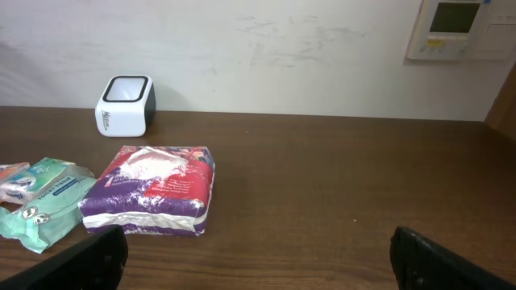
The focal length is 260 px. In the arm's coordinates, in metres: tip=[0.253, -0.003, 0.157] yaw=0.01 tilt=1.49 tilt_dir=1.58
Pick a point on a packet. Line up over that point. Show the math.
Packet: pixel (38, 224)
Spot straight below the gripper: below the image
Gap right in the image ~ -0.221 m
Gap up in the image ~ 0.122 m
Image right, in the arm's axes = (cos(yaw), sin(yaw)) = (cos(0.01), sin(0.01)) = (1.000, 0.010)
Image up, in the arm's axes = (-sin(yaw), cos(yaw)) = (-0.010, 1.000)
Move = gap right * image right + gap up * image up = -0.221 * (1.000, 0.010) + 0.122 * (-0.010, 1.000) = (-0.222, 0.120) m
New position = tip + move = (0.253, -0.003) + (-0.222, 0.120) = (0.031, 0.117) m
Distance to move = sqrt((-0.222)**2 + 0.120**2) = 0.252 m
Lined up before moving (within 0.02 m)? 0.252 >= 0.02, so no
